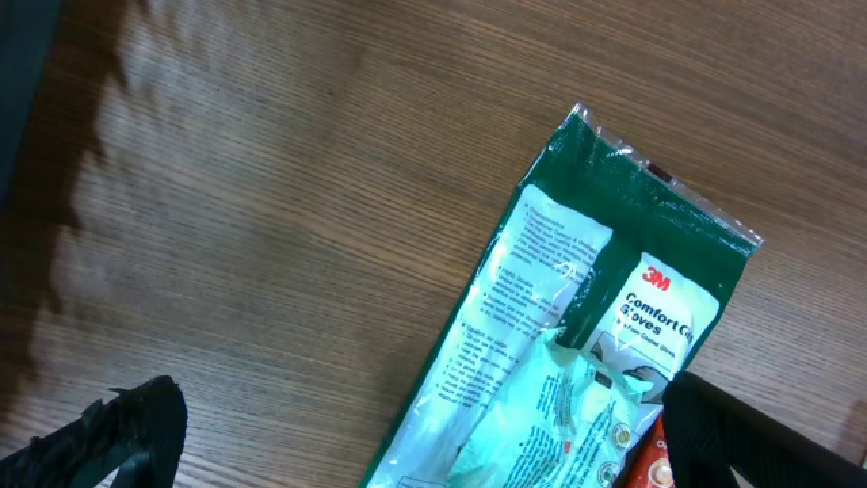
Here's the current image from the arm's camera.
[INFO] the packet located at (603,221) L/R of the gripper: right
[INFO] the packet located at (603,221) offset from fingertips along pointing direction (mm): 140
